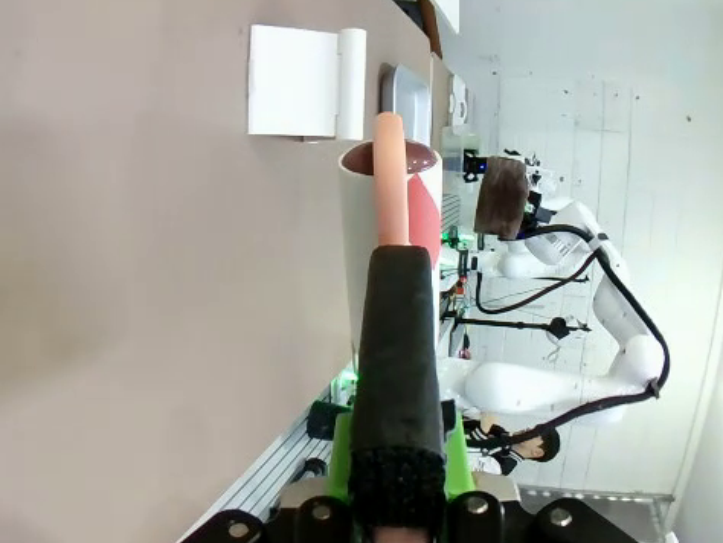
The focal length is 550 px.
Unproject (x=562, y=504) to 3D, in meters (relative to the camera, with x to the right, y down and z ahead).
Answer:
(0.040, 0.046, 0.098)

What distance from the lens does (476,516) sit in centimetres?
9.7

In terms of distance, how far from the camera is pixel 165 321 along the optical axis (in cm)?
39.8

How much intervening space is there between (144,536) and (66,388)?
0.157 metres

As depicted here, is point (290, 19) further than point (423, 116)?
No

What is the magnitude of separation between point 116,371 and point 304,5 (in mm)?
443

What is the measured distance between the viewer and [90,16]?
0.936ft

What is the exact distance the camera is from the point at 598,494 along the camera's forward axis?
3933mm

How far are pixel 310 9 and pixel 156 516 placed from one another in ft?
1.792

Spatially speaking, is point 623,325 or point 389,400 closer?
point 389,400

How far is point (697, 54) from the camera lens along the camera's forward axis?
3.191 m

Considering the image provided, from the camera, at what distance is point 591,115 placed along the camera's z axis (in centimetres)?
355.5

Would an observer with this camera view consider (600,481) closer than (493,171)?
No

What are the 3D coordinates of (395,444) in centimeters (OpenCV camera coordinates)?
(0.7, 3.3, 10.2)

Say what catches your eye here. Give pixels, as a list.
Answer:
- white cup (369, 218)

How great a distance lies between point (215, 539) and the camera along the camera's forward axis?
0.290 feet

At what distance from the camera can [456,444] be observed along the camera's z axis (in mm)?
129

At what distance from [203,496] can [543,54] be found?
3.860 metres
